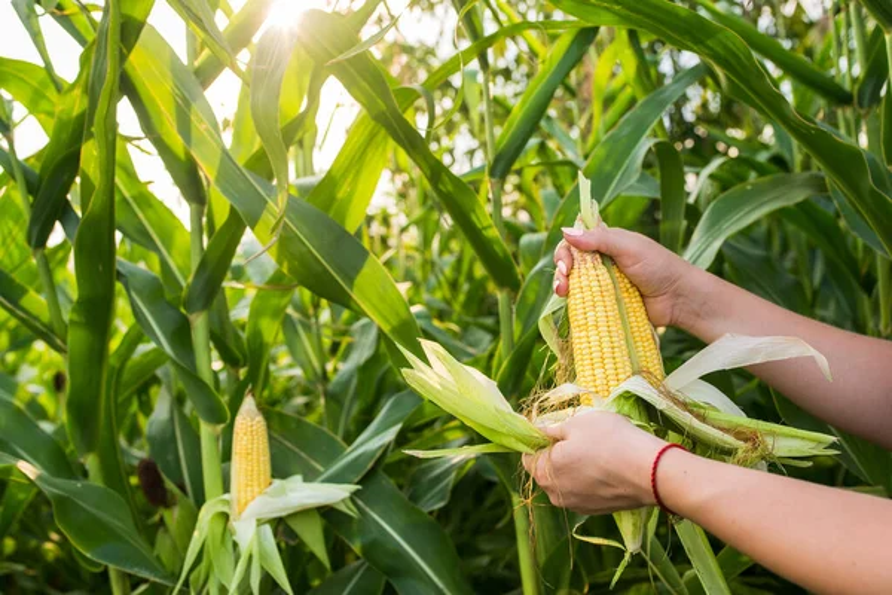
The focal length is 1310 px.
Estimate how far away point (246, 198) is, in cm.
151.7
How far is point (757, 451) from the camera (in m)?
1.238
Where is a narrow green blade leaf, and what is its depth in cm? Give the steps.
Location: (408, 139)
Endpoints: (309, 11), (518, 287)
Size in the image = √((518 − 309)² + (287 − 11)²) = 346 px
Physical size ≈ 40.1 cm
Depth = focal length × physical size / size in the image = 1310 × 40.1 / 346 = 151.8 cm
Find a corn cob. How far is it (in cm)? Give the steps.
Location: (607, 326)
Endpoints: (590, 253), (620, 383)
Size in the image = √((620 − 590)² + (383 − 253)²) = 133 px
Physical size ≈ 13.1 cm
Depth = focal length × physical size / size in the image = 1310 × 13.1 / 133 = 129.0 cm
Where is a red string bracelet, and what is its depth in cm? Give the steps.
Location: (654, 475)
Endpoints: (657, 505), (669, 442)
Size in the image = √((669 − 657)² + (505 − 442)²) = 64 px
Physical size ≈ 5.7 cm
Depth = focal length × physical size / size in the image = 1310 × 5.7 / 64 = 116.7 cm
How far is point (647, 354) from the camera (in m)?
1.296
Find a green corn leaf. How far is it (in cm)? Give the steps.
Location: (254, 200)
Endpoints: (130, 57), (412, 342)
Size in the image = √((412 − 130)² + (342 − 57)²) = 401 px
Physical size ≈ 47.3 cm
Depth = focal length × physical size / size in the image = 1310 × 47.3 / 401 = 154.5 cm
